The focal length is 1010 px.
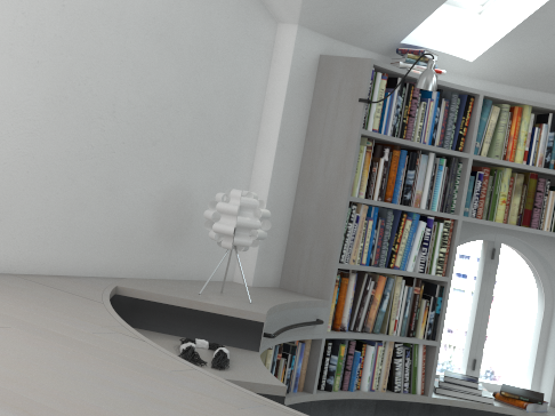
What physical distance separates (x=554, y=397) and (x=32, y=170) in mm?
4001

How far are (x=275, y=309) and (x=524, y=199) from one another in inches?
87.1

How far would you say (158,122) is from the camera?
497cm

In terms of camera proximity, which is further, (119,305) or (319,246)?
(319,246)

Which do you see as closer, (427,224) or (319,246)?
(319,246)

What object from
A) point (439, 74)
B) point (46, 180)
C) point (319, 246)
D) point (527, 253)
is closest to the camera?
point (46, 180)

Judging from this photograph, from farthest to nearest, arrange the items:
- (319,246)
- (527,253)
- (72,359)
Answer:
(527,253), (319,246), (72,359)

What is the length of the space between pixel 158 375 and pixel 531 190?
4.10m

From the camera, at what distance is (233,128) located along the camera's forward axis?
5486 millimetres

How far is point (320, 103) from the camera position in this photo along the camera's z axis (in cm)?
581

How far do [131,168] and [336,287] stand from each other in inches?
60.2

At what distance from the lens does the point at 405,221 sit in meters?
6.10

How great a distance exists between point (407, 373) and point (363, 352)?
36cm

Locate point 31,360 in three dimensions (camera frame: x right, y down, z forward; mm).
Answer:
(-670, 415, 2744)

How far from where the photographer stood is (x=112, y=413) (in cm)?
237

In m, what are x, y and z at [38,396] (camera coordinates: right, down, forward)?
(-0.57, 0.44, 2.39)

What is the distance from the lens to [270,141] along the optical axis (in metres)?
5.65

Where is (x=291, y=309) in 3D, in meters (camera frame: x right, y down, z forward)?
(0.07, 0.52, 5.29)

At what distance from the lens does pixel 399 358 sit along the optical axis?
6.19 m

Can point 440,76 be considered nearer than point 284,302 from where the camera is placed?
No

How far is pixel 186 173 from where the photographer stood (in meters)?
5.22

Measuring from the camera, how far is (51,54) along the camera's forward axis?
4317 millimetres

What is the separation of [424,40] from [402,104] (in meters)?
0.52
